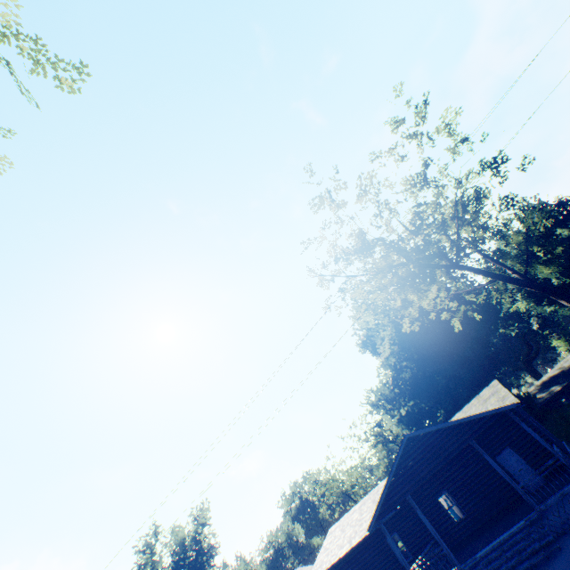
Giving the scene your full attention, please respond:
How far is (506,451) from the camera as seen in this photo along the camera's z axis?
18.3 m

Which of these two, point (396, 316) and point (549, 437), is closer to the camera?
point (549, 437)

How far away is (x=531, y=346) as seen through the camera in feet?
228

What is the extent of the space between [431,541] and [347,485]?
6493 cm

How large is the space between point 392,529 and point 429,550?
10.6ft

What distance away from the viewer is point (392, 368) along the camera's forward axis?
125 ft

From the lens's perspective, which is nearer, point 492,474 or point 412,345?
point 492,474

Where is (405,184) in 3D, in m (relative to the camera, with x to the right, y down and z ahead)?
(7.37, -6.12, 17.41)

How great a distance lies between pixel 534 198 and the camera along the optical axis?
56.3 metres

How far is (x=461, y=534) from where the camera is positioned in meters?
18.4

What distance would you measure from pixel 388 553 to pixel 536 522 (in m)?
11.8

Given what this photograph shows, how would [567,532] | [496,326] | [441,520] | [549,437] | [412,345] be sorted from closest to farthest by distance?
[567,532] < [549,437] < [441,520] < [412,345] < [496,326]

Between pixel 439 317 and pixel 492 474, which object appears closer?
pixel 492 474

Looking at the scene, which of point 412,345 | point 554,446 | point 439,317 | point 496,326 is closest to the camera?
point 554,446

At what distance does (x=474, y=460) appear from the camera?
1908 centimetres

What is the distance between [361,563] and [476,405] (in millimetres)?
14783

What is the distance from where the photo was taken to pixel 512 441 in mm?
18188

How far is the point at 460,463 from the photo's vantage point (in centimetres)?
1947

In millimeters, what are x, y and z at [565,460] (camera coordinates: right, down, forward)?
(13045, 8151, 13273)

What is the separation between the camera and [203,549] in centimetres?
7362

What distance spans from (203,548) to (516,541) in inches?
3512

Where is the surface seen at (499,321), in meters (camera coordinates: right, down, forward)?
(35.23, 6.08, 46.88)

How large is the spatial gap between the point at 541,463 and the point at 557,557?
23.8 ft
